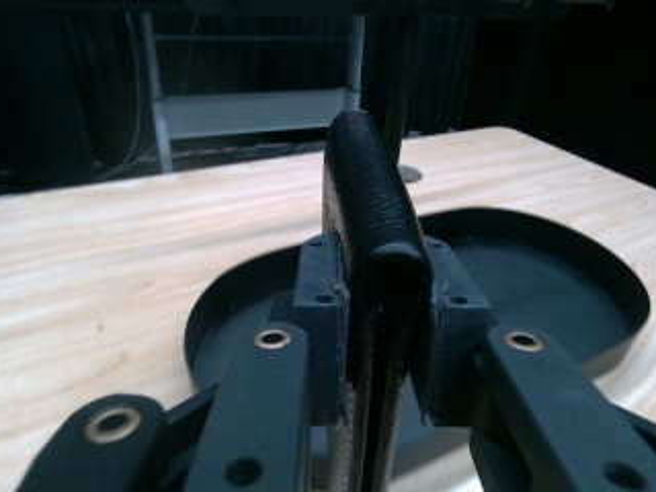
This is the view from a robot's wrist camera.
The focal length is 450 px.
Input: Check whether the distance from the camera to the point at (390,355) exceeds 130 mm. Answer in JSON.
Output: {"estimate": false}
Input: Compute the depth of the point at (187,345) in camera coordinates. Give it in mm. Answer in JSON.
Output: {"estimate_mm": 225}
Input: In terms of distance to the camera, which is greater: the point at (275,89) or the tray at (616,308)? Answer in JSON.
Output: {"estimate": "point at (275,89)"}
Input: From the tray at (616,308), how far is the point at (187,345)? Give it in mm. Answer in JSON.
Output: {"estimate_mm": 283}
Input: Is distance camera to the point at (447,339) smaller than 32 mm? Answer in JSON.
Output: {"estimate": false}
